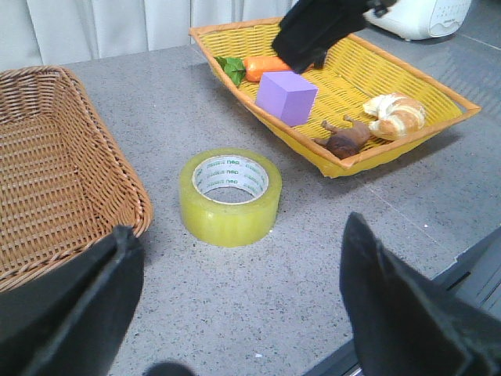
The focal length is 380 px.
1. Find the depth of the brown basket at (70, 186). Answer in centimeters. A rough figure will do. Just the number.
43
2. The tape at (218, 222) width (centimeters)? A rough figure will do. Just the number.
10
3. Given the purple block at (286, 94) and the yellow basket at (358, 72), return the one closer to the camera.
purple block
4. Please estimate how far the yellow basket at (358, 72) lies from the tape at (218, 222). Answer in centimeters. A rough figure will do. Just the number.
45
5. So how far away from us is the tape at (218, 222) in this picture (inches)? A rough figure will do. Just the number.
15
